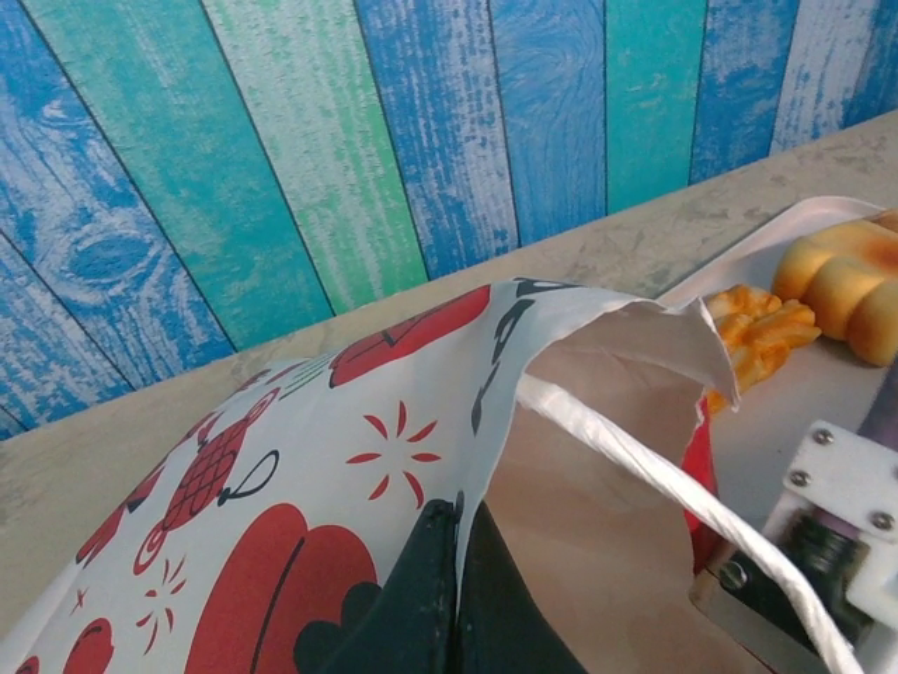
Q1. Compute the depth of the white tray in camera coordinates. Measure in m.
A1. Somewhere near 0.328 meters.

